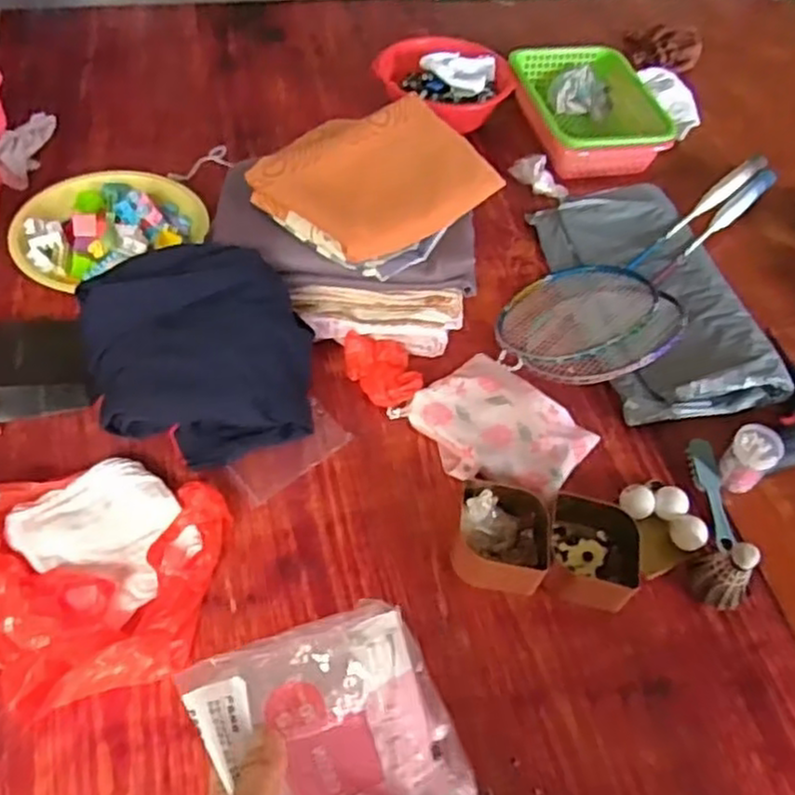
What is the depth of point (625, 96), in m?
1.262
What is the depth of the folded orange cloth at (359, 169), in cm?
92.9
